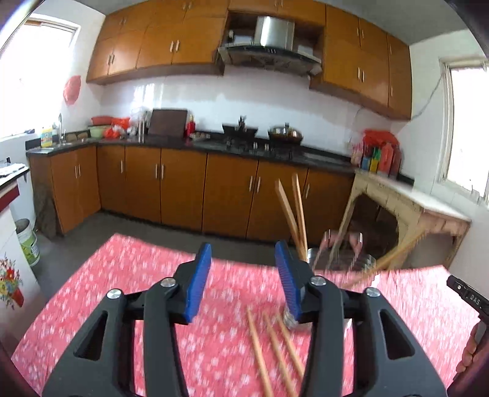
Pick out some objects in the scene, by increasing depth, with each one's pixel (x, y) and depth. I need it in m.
stainless steel range hood: [271, 48], 1.087 m
red bottle: [396, 159], 1.389 m
metal wok with lid: [285, 133], 1.395 m
red bottle: [384, 168], 1.418 m
black gas stove: [261, 147], 1.472 m
red plastic bag: [109, 133], 1.493 m
red plastic bag: [373, 137], 1.522 m
red plastic bag: [124, 122], 1.623 m
dark cutting board: [170, 122], 1.674 m
red bottle: [190, 129], 1.679 m

